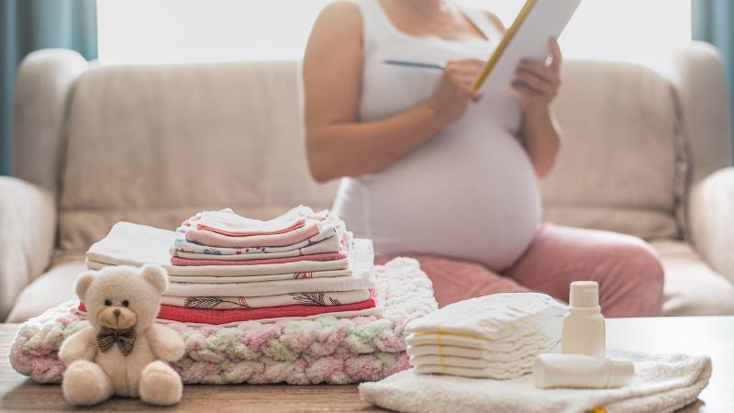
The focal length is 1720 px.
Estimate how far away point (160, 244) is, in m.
1.896
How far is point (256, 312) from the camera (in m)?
1.818
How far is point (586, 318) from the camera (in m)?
1.681
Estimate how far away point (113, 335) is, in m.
1.713
